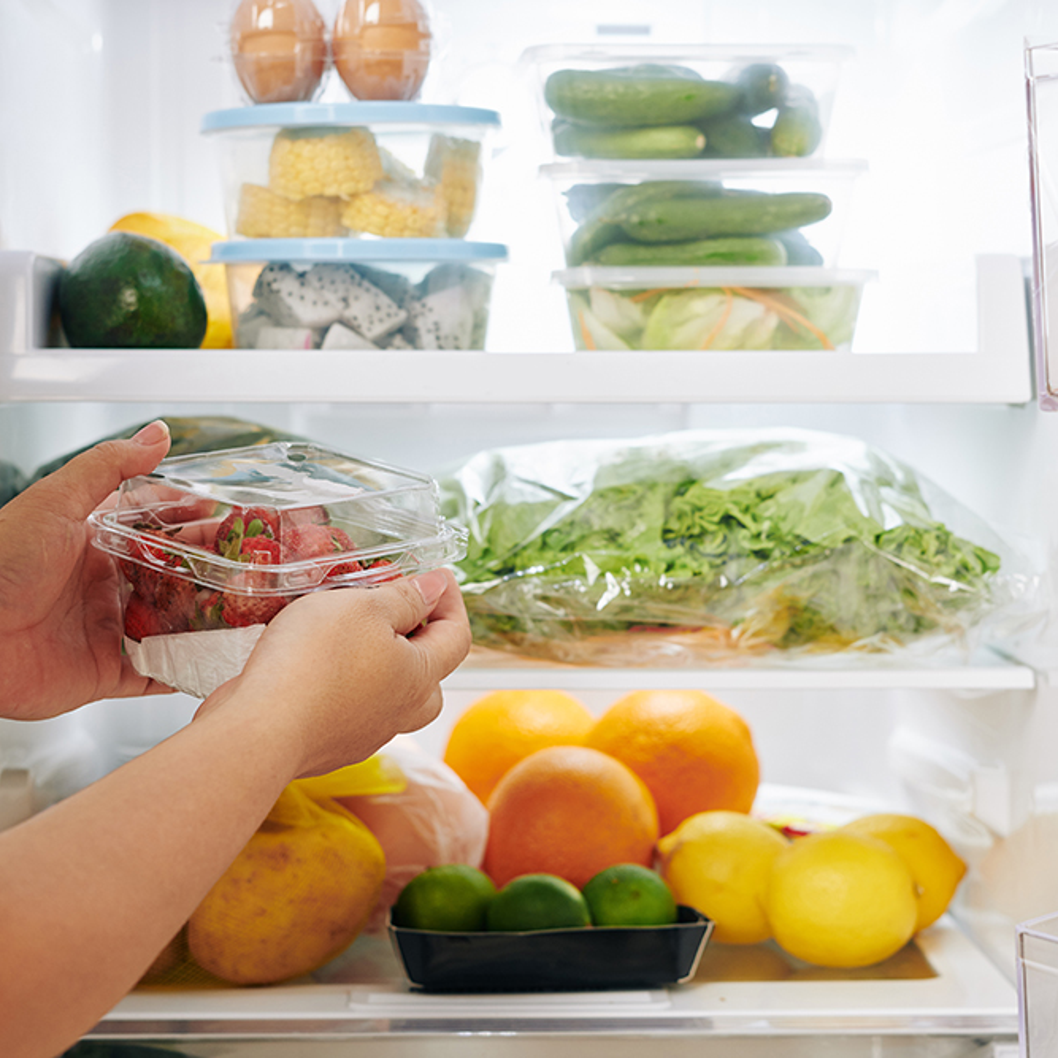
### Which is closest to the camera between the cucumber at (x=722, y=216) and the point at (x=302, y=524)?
The point at (x=302, y=524)

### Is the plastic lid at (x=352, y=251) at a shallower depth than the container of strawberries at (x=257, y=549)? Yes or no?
No

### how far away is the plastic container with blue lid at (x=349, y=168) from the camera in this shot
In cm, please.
Around 97.1 centimetres

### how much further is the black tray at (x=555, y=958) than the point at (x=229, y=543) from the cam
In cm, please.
Around 19.4 centimetres

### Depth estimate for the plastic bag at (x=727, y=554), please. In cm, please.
Around 100.0 centimetres

